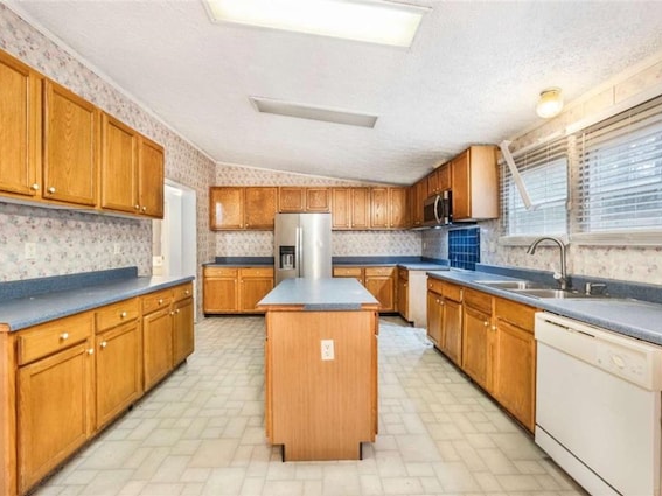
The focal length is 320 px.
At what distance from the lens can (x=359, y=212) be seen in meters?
5.41

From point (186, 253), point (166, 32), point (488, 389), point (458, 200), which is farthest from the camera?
point (186, 253)

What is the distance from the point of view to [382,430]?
2.06 m

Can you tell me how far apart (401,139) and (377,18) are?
1671mm

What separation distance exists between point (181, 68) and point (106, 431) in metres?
2.55

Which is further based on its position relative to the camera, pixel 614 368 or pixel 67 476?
pixel 67 476

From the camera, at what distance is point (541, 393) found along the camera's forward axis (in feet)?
5.91

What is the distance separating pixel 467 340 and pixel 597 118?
1.81 meters

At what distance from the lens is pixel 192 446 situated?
6.20 feet

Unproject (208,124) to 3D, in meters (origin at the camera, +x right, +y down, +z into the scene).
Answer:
(-1.38, -1.39, 3.61)

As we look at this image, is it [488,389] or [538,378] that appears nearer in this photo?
[538,378]

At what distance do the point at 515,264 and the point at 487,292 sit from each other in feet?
2.66

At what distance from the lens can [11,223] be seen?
73.2 inches

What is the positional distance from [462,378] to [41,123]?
3440mm

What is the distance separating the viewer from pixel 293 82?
242cm

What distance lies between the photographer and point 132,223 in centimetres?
305

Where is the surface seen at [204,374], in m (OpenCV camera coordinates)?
(-1.15, 1.15, 2.91)

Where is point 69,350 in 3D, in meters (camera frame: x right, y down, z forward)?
(-1.34, 0.53, 1.64)

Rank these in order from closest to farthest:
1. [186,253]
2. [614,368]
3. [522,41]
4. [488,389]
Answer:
[614,368], [522,41], [488,389], [186,253]

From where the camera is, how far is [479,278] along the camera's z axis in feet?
9.87

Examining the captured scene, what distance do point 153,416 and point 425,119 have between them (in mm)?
3093

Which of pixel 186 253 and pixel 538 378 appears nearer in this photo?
pixel 538 378

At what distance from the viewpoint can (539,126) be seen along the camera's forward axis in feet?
8.79
